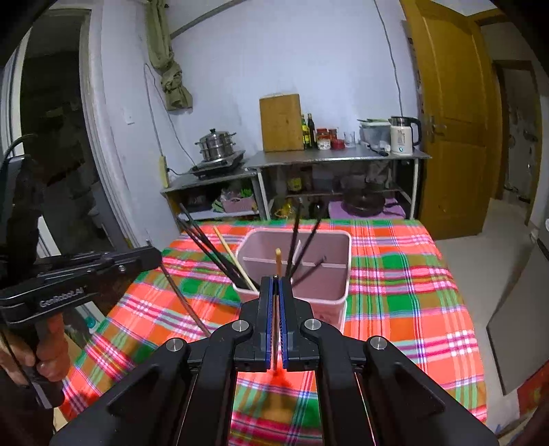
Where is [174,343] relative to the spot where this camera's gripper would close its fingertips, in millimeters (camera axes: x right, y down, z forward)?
(-38, 6, -65)

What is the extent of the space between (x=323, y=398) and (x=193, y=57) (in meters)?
2.023

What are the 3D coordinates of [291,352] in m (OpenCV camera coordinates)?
(0.007, 0.043, 0.066)

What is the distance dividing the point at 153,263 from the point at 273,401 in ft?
0.749

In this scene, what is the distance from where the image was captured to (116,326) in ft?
1.111

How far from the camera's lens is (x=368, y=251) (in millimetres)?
437

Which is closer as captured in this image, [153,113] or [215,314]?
[215,314]

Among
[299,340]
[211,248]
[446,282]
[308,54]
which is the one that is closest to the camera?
[299,340]

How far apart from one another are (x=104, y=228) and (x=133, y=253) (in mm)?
2515

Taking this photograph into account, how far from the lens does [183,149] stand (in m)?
1.595

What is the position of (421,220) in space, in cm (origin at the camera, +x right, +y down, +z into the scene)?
(111.4, -7.4, 129.6)

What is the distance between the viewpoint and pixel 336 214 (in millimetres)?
1385

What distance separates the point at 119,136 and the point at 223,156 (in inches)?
29.29

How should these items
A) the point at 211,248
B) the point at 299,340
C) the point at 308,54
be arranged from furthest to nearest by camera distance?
1. the point at 308,54
2. the point at 211,248
3. the point at 299,340

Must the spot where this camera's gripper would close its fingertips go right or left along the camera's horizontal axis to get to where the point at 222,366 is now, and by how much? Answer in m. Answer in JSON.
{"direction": "left", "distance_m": 0.017}

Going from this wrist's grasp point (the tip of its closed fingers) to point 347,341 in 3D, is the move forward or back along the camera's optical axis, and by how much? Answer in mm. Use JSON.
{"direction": "back", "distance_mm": 59}

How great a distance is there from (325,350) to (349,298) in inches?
12.02

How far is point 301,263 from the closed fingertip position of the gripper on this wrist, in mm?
142

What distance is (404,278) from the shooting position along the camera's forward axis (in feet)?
1.107

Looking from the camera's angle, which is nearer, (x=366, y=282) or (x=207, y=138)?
(x=366, y=282)

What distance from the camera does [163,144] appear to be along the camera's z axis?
1350mm

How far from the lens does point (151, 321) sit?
0.350 m

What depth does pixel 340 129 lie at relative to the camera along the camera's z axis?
1415 mm

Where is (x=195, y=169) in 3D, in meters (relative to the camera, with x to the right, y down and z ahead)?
(-0.519, -0.408, 1.307)

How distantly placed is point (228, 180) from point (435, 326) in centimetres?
137.4

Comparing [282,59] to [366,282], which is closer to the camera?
[366,282]

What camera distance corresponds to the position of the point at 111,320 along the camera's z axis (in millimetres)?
352
